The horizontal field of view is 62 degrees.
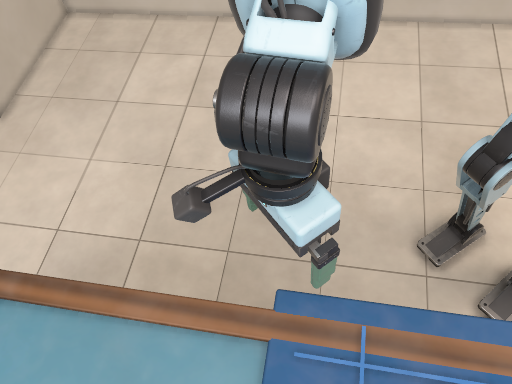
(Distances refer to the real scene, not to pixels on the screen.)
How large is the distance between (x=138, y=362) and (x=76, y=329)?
89mm

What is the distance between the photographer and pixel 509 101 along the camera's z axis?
1.55 meters

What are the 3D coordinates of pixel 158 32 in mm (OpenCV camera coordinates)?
(-453, -742, 1969)

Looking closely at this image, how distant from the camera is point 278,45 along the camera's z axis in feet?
0.94

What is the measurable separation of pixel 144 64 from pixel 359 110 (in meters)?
0.95

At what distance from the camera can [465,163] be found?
89.6 cm

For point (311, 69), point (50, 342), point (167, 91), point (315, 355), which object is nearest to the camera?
point (311, 69)

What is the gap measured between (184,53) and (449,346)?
1.71m

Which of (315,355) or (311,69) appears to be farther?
(315,355)

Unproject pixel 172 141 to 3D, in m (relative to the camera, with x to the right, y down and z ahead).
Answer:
(-0.317, -0.192, 1.607)

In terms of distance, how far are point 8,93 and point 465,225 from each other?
1820mm

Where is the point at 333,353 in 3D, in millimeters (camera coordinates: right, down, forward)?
(82, 170, 446)

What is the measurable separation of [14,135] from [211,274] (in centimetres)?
104.3

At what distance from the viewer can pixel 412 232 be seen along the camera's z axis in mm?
1316

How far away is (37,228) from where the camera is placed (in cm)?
145.6

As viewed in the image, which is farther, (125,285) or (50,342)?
(125,285)

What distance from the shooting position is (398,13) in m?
1.82

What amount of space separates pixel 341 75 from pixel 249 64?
1.52m

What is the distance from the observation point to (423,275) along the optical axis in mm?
1240

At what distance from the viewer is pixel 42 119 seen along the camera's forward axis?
173.7 centimetres

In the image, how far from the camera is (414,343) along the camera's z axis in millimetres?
443

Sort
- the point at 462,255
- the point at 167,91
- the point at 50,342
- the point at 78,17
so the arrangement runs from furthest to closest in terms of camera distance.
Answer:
the point at 78,17
the point at 167,91
the point at 462,255
the point at 50,342

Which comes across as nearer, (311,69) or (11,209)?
(311,69)
